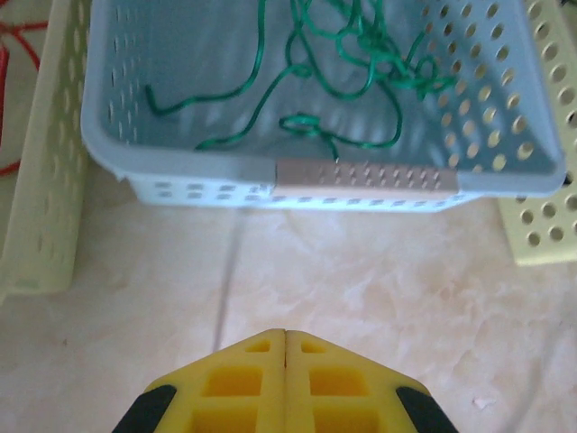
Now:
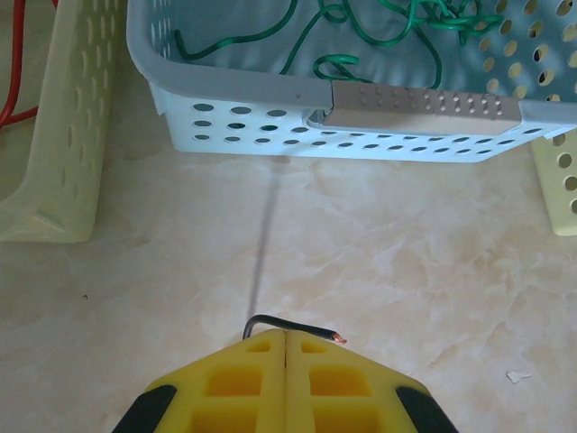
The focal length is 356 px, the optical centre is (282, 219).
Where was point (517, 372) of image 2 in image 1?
[482, 398]
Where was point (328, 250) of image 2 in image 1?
[300, 288]
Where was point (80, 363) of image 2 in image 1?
[58, 410]
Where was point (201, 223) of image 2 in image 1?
[177, 266]
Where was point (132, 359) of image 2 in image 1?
[109, 402]
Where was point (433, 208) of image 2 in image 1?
[400, 243]
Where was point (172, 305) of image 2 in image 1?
[149, 347]
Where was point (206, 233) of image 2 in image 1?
[181, 276]
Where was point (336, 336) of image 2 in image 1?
hidden
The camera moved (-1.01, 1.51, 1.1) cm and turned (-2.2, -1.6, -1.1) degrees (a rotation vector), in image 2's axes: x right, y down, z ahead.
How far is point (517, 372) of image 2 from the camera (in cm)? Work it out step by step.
Match in image 1: (482, 398)
Lens distortion: small
Corrected for the turn = (482, 398) rotated by (2.2, 1.6, 1.1) degrees = (488, 388)
Shift in x = 488 - 517 = -29 px
Pixels from centre = 488 - 282 = 206 px
Depth = (focal length * move right - pixels from centre * move ahead) / shift = (356 * (-1.01) - 206 * 1.1) / (-29) = (-359.56 - 226.6) / (-29) = -586.16 / (-29) = 20.2 cm
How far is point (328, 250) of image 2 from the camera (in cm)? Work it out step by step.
Match in image 1: (300, 288)
Lens distortion: small
Corrected for the turn = (300, 288) rotated by (2.2, 1.6, 1.1) degrees = (309, 274)
Shift in y = 274 - 250 = 24 px
Pixels from centre = 274 - 219 = 55 px
Depth = (focal length * move down - pixels from centre * move ahead) / shift = (356 * 1.51 - 55 * 1.1) / 24 = (537.56 - 60.5) / 24 = 477.06 / 24 = 19.9 cm
